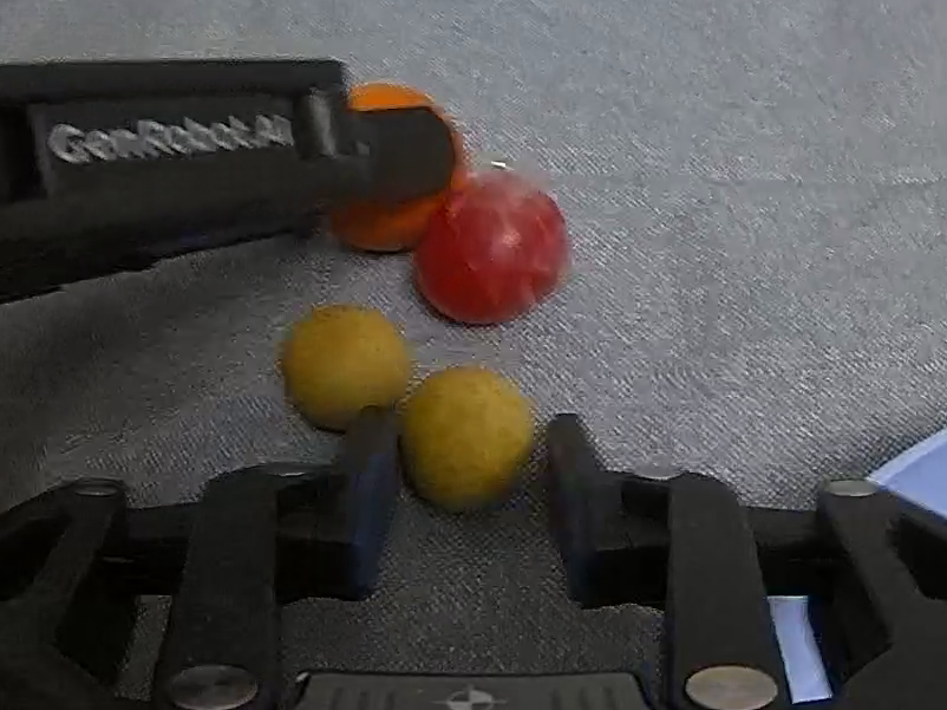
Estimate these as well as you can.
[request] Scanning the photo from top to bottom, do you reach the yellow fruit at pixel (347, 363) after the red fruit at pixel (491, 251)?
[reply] yes
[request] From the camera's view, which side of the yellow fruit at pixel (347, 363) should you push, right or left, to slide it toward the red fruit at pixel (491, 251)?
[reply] left
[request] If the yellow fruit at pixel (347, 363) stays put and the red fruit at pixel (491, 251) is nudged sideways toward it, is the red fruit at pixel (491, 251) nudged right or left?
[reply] left
